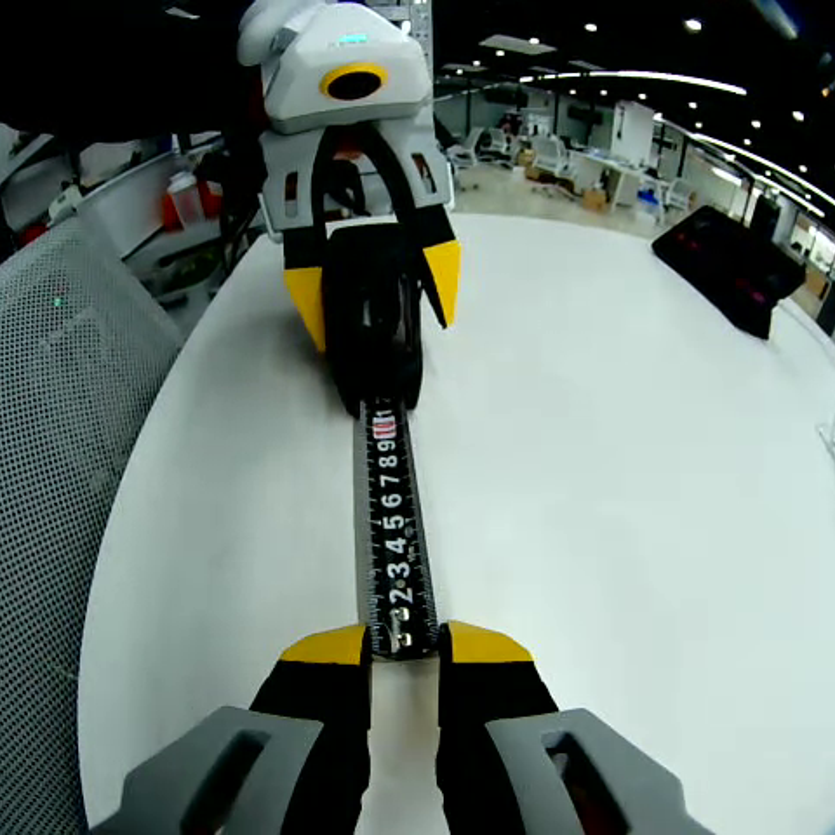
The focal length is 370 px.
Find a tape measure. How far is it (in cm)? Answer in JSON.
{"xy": [399, 601], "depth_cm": 12.0}
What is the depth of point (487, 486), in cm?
16.1
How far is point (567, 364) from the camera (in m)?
0.215
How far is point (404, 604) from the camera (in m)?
0.119
